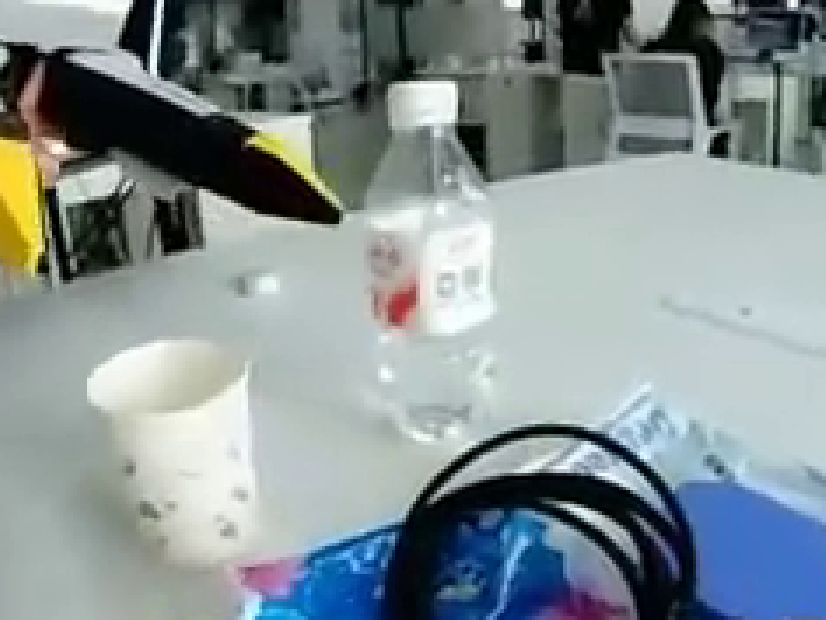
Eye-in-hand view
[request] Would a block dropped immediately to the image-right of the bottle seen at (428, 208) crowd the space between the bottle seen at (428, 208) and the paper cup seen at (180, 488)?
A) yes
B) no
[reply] B
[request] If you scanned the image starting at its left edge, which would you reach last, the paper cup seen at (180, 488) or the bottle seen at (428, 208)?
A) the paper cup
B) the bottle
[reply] B
